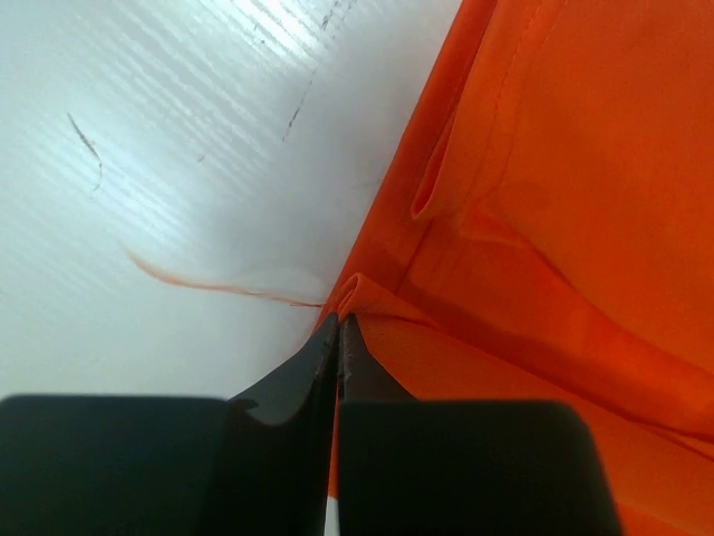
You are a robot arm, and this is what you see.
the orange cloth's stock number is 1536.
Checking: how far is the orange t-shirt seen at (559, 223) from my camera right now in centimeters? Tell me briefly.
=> It's 15.1 cm away.
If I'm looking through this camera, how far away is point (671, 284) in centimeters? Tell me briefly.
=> It's 16.0 cm away.
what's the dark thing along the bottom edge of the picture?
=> the gripper's black fingers
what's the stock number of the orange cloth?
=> the orange cloth's stock number is 1536.
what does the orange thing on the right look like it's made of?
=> it looks like it's made of soft fabric.
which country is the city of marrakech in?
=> morocco
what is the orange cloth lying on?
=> a pale, scuffed surface
